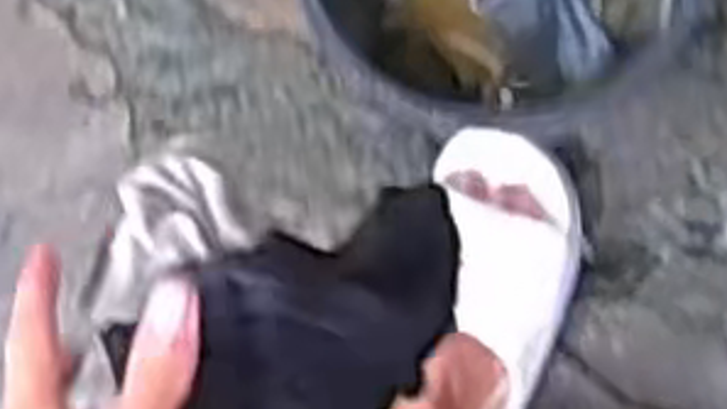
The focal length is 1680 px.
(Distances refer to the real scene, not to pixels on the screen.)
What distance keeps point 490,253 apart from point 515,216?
3.3 cm

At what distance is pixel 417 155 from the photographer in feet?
4.351

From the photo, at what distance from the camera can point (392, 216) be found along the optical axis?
676 mm

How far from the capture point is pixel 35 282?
627mm

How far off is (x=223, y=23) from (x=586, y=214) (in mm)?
329

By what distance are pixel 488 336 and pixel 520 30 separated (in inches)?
9.50

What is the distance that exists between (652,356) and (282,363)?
68.3 cm

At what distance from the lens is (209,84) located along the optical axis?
4.485ft

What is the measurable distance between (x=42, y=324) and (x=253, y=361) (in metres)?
0.078

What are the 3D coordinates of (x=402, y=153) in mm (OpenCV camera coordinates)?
(31, -41, 1332)

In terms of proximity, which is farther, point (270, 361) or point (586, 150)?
point (586, 150)

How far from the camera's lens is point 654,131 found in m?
1.290

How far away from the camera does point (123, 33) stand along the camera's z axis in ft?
4.516

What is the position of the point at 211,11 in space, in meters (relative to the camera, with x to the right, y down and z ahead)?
(-0.120, -0.155, 1.364)

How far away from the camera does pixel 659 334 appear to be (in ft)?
4.183

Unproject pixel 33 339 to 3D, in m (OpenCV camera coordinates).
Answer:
(-0.115, 0.047, 0.607)

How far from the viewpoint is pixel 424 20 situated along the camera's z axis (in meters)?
1.293

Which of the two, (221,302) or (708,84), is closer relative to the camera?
(221,302)

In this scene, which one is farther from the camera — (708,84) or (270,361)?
(708,84)

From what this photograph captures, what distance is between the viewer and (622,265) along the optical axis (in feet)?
4.227

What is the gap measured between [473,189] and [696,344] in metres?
0.209
